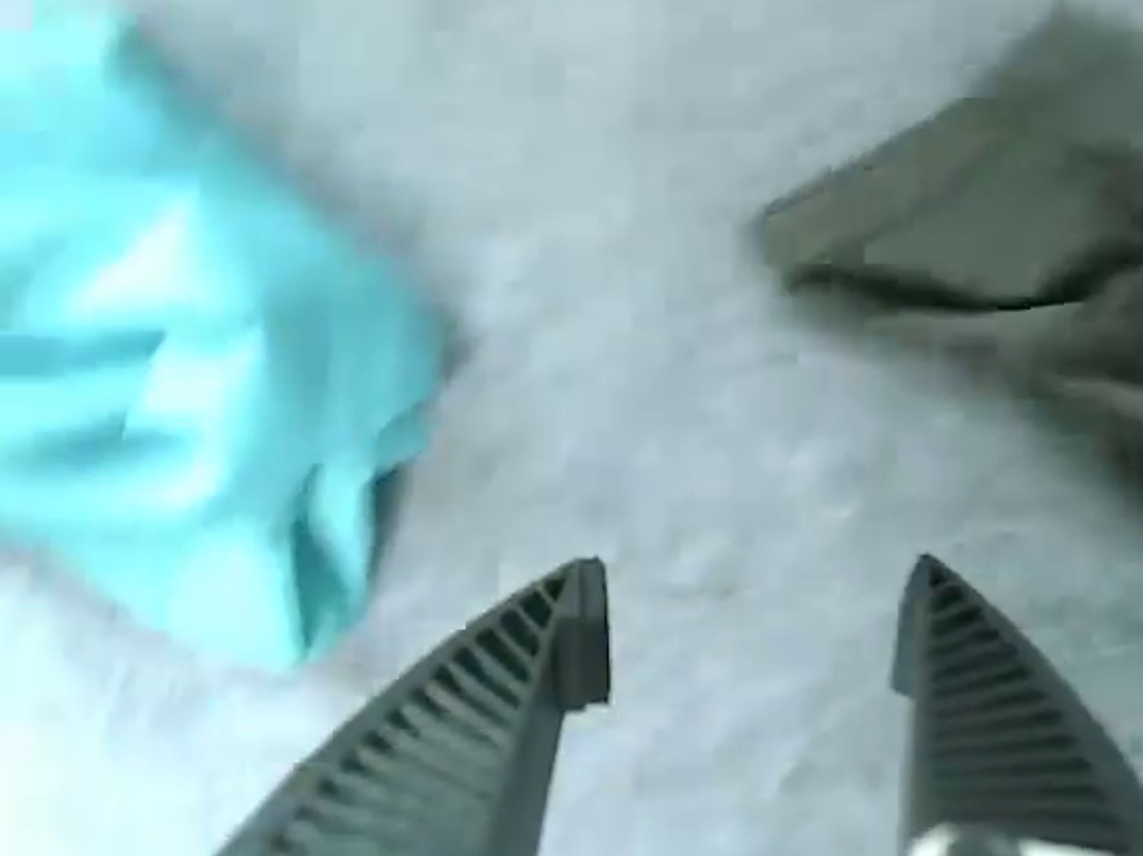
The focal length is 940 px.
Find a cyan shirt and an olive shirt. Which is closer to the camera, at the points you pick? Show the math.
Cyan shirt: at (185, 348), depth ≈ 22.0 cm
Olive shirt: at (1081, 246), depth ≈ 26.3 cm
Compare the depths: 22.0 < 26.3
Closer: cyan shirt
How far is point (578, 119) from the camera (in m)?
0.270
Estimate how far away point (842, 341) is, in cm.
26.7
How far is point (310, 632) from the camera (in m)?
0.257
